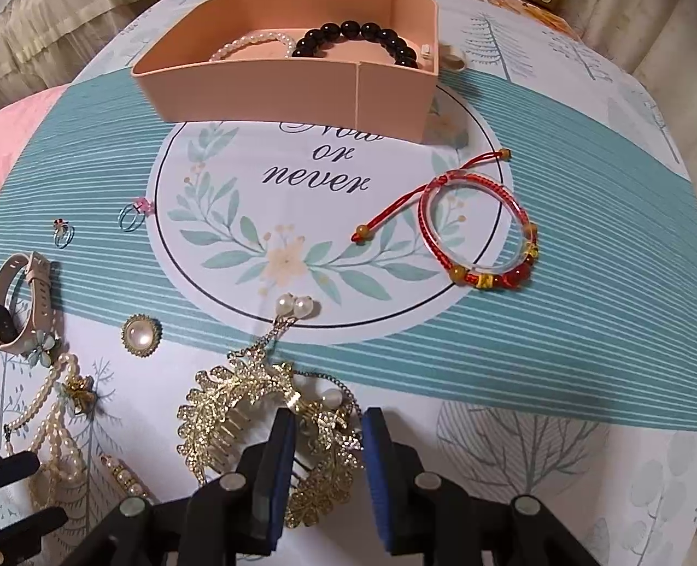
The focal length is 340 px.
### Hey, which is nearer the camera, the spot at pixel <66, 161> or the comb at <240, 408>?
The comb at <240, 408>, I think.

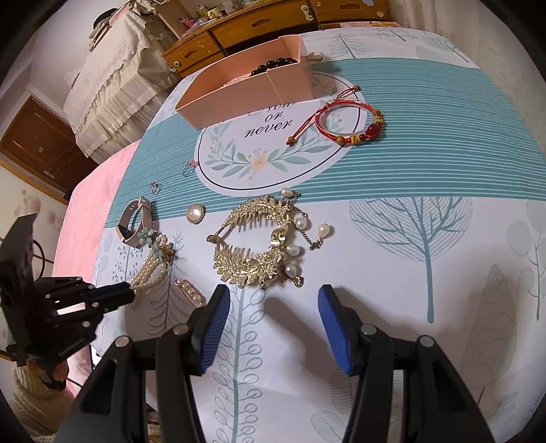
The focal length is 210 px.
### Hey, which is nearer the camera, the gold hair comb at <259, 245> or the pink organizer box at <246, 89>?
The gold hair comb, I think.

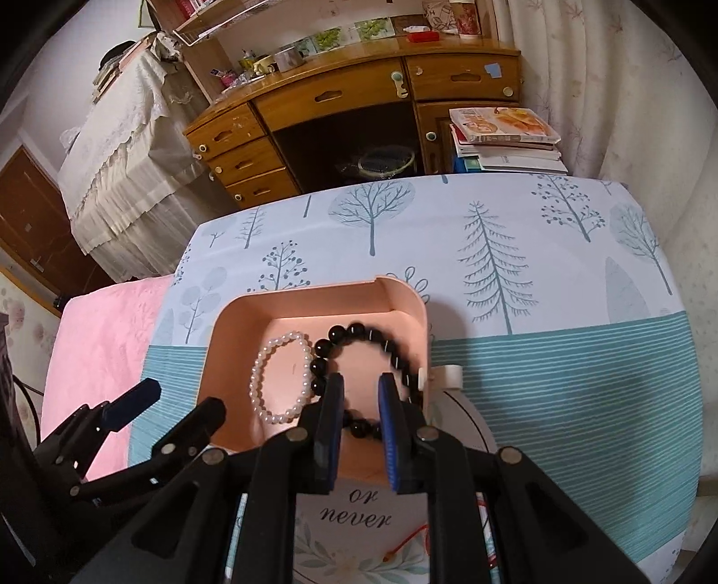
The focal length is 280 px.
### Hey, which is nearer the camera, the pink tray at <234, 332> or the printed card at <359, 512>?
The printed card, I think.

